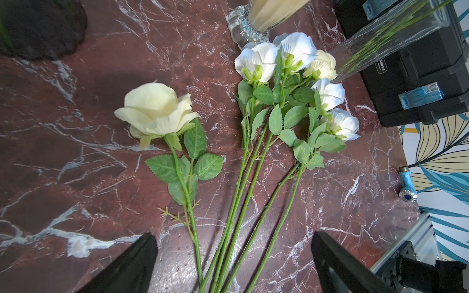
### Determine how far the end effector tips are from the green stem near (x=303, y=166).
roughly 27.7 cm

### The gripper must shift which way to line up with the cream rose stem near (x=175, y=156), left or right?
left

### Suppose you drive the end effector forward by 30 cm. Would you still come up short of the cream rose stem near (x=175, y=156)?
no

